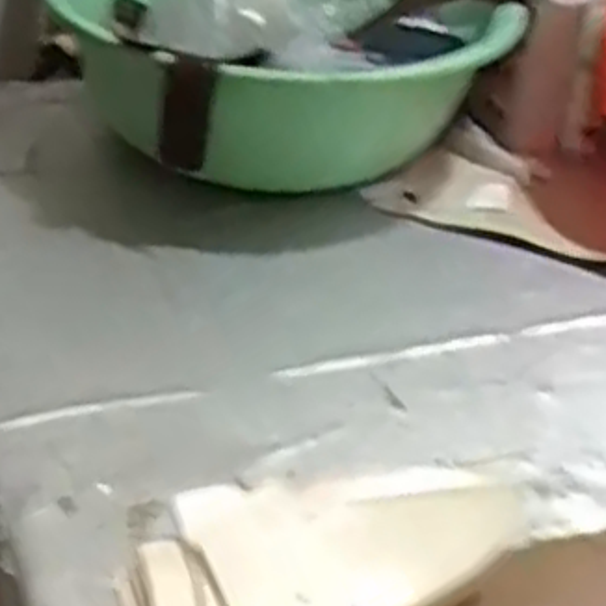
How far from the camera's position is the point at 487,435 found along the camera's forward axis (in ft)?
2.028

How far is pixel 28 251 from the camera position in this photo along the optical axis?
68.3cm

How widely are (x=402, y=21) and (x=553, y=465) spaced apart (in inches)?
13.04

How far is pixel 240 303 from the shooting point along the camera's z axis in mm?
681

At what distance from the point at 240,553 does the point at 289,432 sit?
0.143m

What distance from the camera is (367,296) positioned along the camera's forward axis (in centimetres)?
70.1

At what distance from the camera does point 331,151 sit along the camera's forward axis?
0.746 m

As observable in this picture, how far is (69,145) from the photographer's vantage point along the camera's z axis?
2.699 feet

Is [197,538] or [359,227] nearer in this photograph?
[197,538]

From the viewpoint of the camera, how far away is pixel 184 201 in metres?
0.774

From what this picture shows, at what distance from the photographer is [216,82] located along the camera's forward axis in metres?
0.671

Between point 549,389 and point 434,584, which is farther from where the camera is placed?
point 549,389

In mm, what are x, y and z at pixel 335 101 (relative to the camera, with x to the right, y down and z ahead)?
(19, -119, 701)

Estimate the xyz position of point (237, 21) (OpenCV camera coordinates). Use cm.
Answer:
(-4.2, -17.9, 75.1)

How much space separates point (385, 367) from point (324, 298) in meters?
0.060

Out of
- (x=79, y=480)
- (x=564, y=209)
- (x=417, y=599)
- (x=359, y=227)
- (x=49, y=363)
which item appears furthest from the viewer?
(x=564, y=209)

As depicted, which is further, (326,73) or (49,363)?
(326,73)

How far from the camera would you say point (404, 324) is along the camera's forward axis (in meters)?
0.682

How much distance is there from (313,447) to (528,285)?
21.3 cm

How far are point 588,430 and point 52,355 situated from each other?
28.4 centimetres

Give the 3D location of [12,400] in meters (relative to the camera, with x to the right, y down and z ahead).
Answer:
(-0.146, 0.049, 0.583)

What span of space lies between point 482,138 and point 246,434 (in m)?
0.352

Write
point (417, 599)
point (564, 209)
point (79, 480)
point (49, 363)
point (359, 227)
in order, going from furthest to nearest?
1. point (564, 209)
2. point (359, 227)
3. point (49, 363)
4. point (79, 480)
5. point (417, 599)
